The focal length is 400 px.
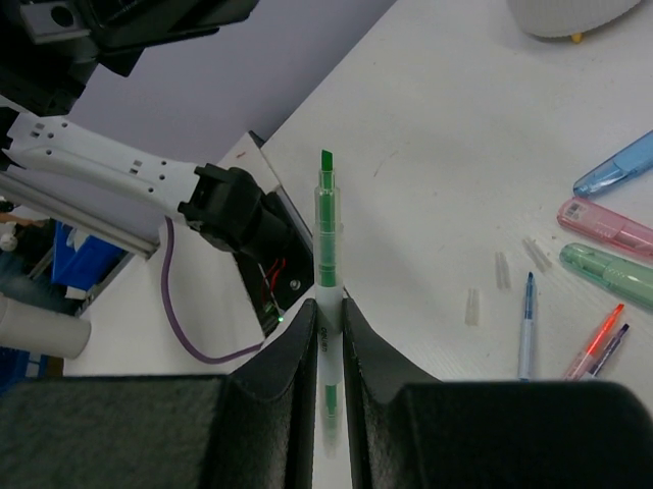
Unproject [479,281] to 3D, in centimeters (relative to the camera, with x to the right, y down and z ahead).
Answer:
(13.4, 2.9, 37.3)

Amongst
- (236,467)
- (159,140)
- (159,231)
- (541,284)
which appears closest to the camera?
(236,467)

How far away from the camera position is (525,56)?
0.445 meters

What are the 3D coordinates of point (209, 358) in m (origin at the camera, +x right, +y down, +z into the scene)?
(-0.172, 0.148, 0.550)

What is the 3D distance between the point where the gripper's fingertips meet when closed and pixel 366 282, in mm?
304

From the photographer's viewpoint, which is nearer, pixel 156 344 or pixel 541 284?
pixel 541 284

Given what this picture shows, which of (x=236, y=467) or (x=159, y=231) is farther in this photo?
(x=159, y=231)

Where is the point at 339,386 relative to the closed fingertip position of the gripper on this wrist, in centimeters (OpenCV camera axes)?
(0.3, 3.5, 0.5)

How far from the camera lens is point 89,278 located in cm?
99.5

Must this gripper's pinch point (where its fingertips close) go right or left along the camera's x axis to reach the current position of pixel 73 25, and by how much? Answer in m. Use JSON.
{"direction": "left", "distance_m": 0.083}

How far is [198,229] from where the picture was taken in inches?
18.43

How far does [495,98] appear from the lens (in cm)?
44.9

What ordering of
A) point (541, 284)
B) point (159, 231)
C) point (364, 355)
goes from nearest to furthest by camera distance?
point (364, 355), point (541, 284), point (159, 231)

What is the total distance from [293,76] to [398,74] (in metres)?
0.228

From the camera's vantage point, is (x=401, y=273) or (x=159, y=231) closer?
(x=401, y=273)

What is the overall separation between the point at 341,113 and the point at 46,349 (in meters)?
0.701

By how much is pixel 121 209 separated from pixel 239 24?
381 millimetres

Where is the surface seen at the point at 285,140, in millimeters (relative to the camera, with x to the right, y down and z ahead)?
(-83, -187, 675)

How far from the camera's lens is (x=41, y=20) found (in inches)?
4.89

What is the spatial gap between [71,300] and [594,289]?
1.198m

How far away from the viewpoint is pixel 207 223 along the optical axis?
0.439m

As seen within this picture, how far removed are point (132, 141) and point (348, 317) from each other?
2.242 ft

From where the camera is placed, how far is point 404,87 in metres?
0.548

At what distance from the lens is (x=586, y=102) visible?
381mm

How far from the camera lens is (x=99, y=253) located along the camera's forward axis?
0.969 metres

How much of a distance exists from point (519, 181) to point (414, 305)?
0.158 meters

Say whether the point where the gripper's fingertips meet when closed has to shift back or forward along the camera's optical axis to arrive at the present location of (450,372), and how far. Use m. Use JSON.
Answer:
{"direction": "forward", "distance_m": 0.205}
